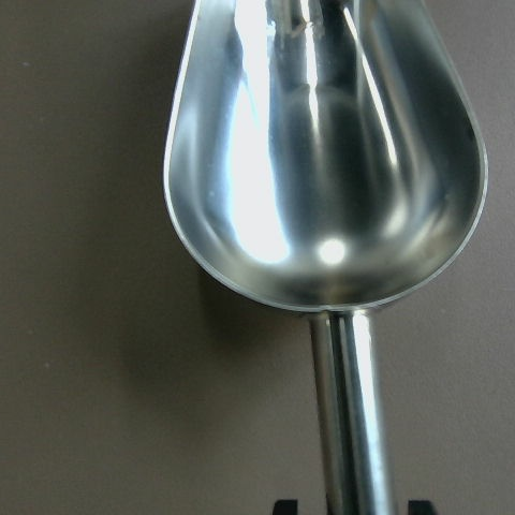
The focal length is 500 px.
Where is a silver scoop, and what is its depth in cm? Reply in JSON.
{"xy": [326, 166], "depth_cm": 17.5}
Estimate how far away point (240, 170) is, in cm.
17.0
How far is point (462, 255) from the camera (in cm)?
18.8
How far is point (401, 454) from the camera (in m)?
0.177
